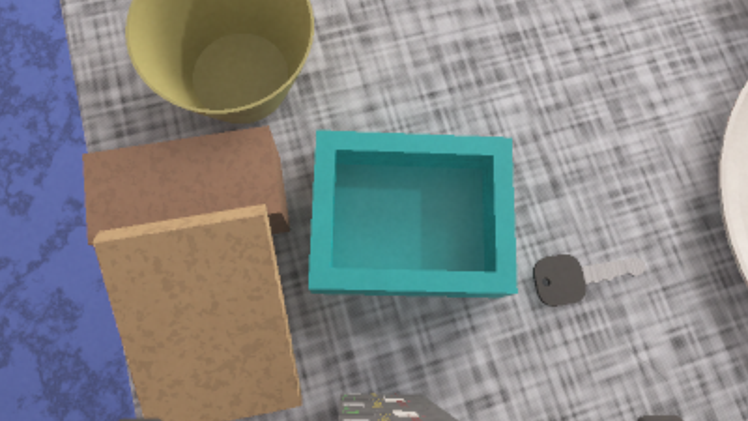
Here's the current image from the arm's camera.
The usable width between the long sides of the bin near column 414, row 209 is 5.2 centimeters.
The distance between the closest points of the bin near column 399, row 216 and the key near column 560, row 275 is 1.6 centimeters.
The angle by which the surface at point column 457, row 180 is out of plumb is 90 degrees.
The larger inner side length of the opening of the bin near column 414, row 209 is 7.1 centimeters.
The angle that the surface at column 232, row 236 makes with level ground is 34 degrees.
